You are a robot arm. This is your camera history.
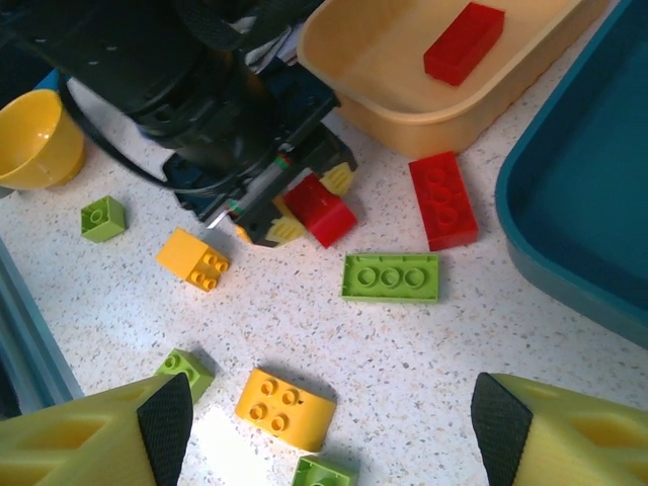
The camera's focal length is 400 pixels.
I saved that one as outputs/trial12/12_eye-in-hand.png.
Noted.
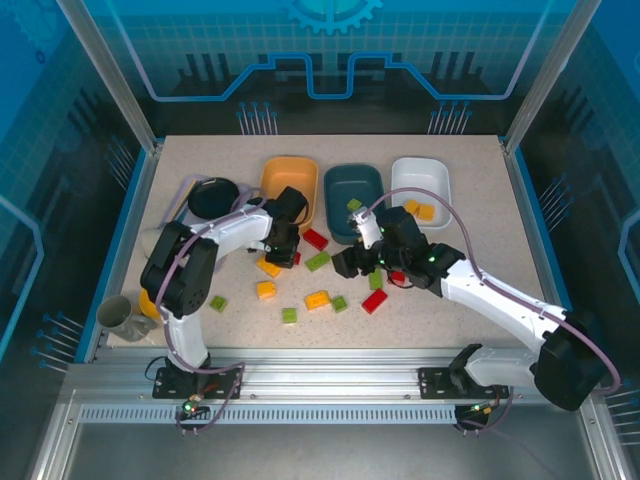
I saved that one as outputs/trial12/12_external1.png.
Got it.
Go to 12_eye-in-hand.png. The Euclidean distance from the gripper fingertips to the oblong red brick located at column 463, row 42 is 0.305 metres.
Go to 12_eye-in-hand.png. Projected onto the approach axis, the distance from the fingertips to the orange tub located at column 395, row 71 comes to 0.310 metres.
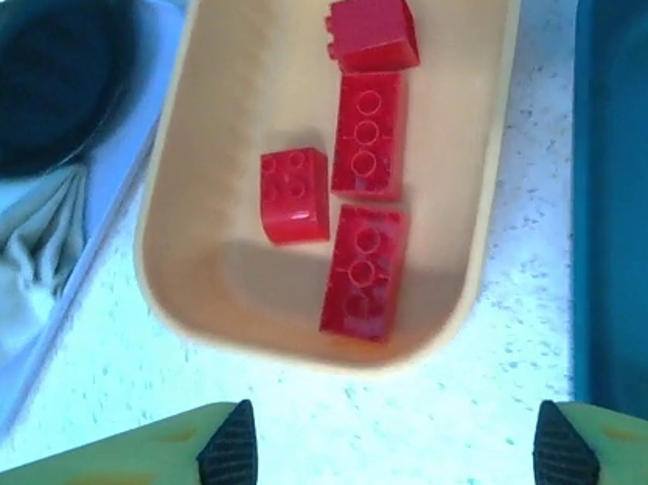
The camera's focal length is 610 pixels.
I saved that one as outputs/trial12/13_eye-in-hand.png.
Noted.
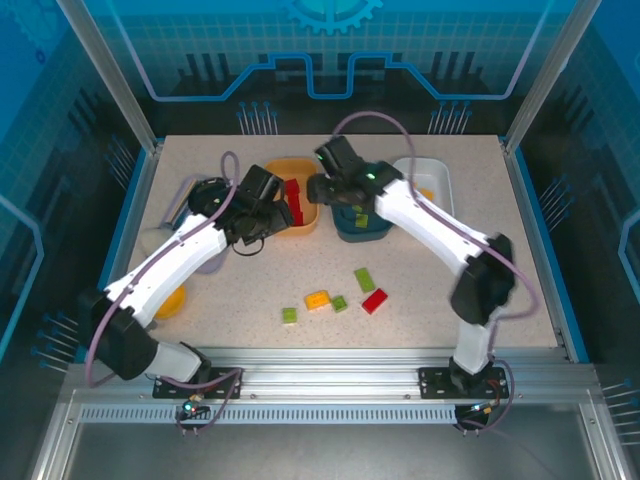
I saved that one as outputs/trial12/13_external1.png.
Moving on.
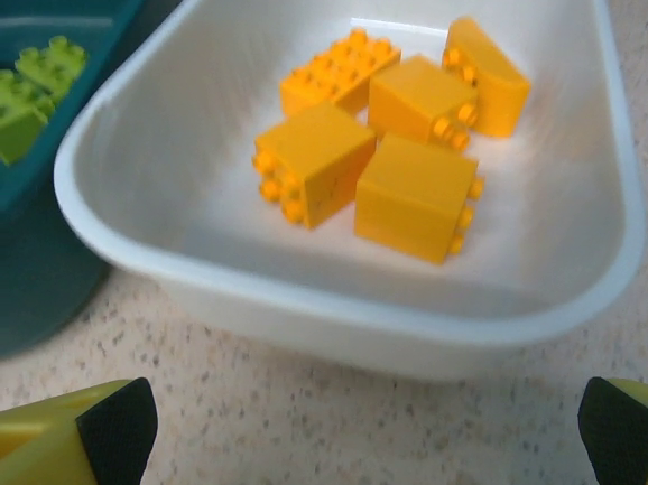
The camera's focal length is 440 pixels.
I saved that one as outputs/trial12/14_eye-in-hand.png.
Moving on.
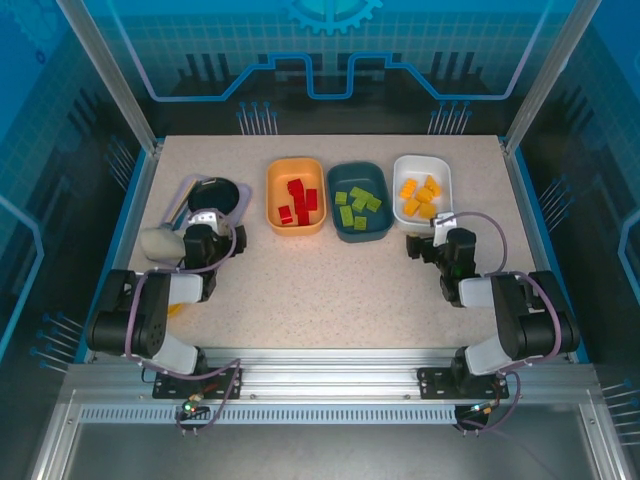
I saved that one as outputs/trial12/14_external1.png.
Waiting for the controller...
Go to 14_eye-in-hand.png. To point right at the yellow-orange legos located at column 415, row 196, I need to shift 0.018 metres to the right and 0.017 metres up.
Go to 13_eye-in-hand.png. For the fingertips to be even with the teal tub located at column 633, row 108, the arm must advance 0.220 metres.
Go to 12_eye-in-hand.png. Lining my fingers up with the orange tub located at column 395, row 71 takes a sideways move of 0.058 metres to the right.
